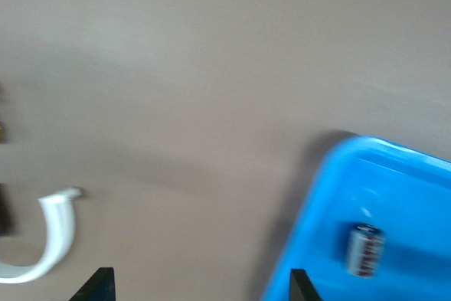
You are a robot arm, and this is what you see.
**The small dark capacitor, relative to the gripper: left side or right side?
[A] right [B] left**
A

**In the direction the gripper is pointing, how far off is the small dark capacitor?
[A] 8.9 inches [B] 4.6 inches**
B

